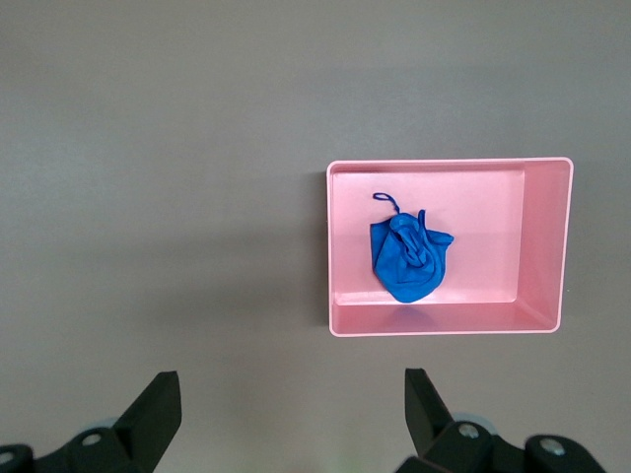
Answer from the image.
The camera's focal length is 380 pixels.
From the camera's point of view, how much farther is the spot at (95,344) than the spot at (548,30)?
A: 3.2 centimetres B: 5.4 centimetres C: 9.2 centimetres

C

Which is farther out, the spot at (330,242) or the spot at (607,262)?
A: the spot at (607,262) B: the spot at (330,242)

A

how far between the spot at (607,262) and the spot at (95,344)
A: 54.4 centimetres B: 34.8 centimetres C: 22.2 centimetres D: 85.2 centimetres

D

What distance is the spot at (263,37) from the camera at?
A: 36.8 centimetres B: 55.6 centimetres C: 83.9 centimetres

B

